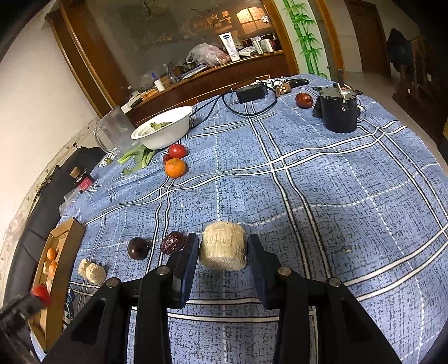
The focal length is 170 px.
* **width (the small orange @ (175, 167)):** 0.033 metres
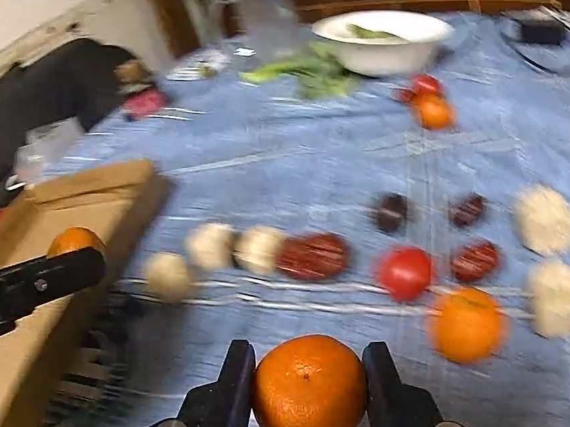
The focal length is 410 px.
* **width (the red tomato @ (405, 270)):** 0.029 metres
